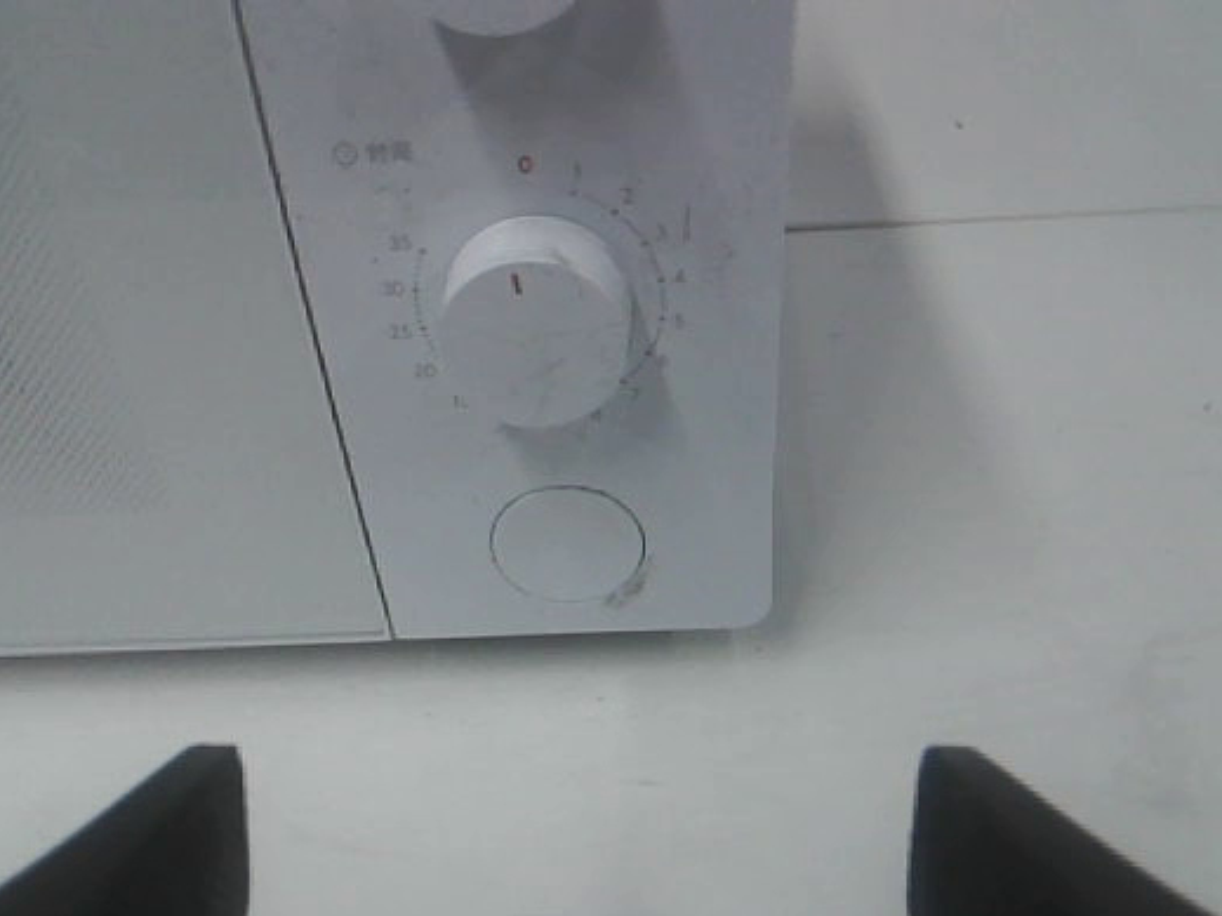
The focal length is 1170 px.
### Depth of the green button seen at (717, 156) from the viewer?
green button not visible

